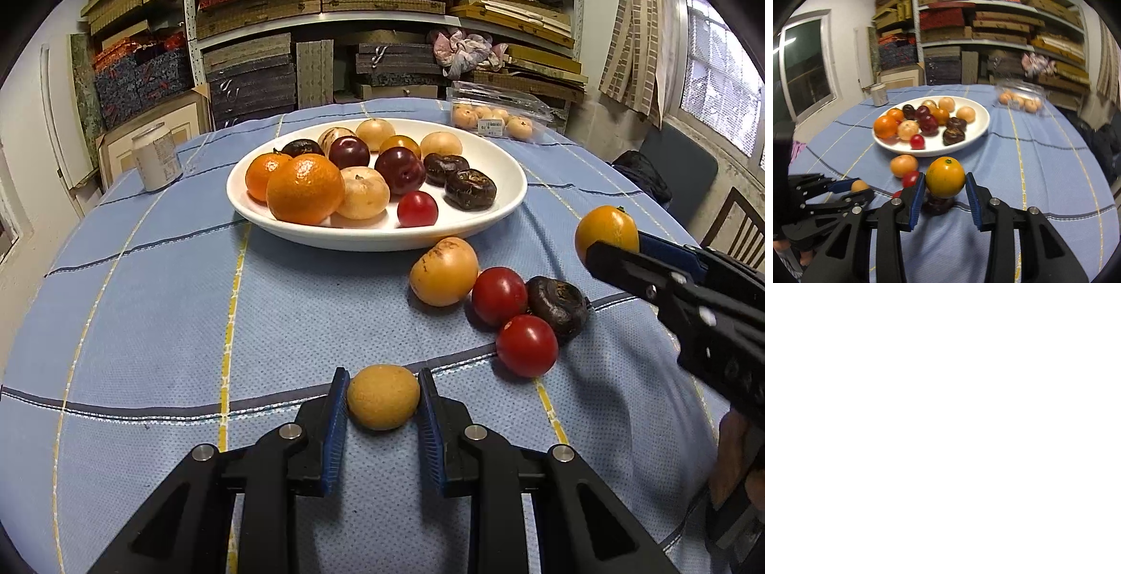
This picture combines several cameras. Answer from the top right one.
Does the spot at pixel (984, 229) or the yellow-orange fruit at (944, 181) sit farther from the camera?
the yellow-orange fruit at (944, 181)
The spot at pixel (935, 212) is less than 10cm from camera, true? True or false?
false
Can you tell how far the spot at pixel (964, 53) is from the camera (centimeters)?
about 111.1cm
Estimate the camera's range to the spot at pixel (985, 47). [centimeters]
about 104.4cm
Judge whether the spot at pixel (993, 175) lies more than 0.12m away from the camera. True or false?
true
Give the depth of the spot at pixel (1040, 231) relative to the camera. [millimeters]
about 46mm
